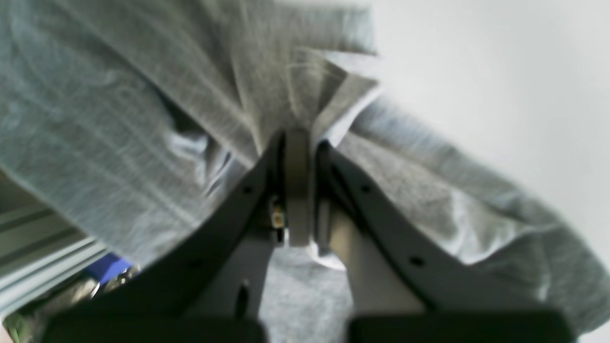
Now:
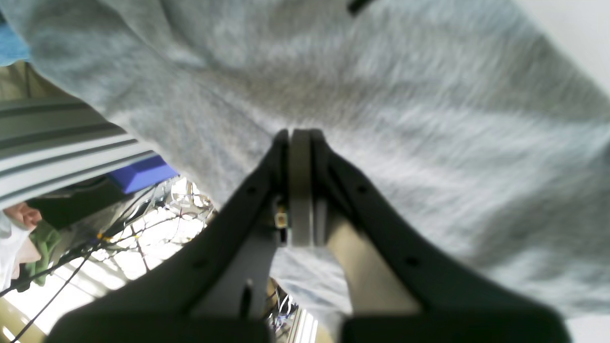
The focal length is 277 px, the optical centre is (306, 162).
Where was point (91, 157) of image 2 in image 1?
[68, 263]
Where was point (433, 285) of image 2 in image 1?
on the gripper
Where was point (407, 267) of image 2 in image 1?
on the gripper
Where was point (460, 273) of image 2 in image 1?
on the gripper
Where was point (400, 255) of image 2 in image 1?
on the gripper
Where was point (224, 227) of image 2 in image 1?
on the gripper
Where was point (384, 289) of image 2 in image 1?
on the gripper
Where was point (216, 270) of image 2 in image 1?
on the gripper
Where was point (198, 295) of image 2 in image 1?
on the gripper
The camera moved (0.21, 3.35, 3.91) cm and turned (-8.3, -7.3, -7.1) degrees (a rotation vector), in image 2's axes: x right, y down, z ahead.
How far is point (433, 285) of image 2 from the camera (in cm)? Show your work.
Same point in image 1: it moves with the camera, so can't triangulate
Estimated depth ≈ 5.3 cm
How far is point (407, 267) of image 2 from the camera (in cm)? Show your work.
Same point in image 1: it moves with the camera, so can't triangulate
Estimated depth ≈ 5.7 cm
